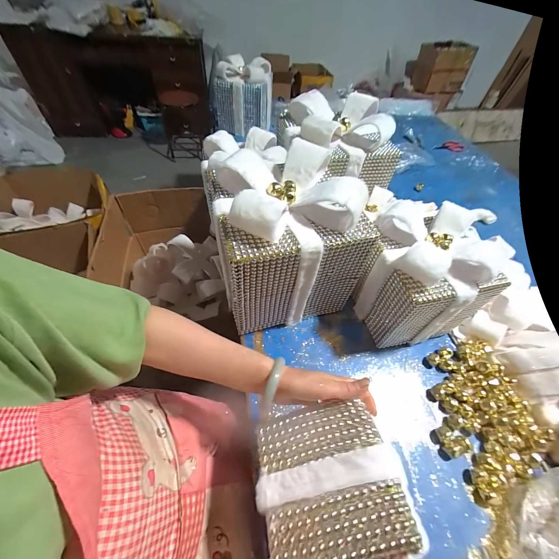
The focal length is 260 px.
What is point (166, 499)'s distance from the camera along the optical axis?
32.9 cm

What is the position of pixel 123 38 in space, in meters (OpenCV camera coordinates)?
(-1.024, -1.585, 1.706)

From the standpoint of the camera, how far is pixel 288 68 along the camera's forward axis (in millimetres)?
1717

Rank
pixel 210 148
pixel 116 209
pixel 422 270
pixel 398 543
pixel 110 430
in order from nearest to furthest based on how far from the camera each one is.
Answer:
pixel 398 543
pixel 110 430
pixel 422 270
pixel 210 148
pixel 116 209

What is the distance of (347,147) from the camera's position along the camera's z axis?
590 millimetres

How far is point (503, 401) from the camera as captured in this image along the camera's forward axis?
1.605 feet

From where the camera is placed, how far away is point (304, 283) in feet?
1.58

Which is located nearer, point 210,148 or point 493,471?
point 493,471

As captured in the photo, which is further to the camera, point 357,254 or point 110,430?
point 357,254

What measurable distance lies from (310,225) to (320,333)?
26.9 cm

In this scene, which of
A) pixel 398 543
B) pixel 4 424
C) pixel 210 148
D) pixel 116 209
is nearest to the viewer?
pixel 4 424

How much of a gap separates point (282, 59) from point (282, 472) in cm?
206.5

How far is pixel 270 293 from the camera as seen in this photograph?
0.49 metres

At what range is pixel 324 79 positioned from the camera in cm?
175.5

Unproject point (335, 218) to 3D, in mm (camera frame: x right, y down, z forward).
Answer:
(99, -108, 457)

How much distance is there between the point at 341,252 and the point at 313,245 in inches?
2.42

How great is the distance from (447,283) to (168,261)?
3.448ft

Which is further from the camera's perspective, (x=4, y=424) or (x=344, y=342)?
(x=344, y=342)

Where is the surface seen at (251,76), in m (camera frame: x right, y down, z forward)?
(-0.102, -0.746, 0.955)

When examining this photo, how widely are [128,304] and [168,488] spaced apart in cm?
24.6

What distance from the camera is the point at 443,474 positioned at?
45.3 centimetres

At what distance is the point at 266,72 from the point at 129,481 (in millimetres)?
1185

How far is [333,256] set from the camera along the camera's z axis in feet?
1.47
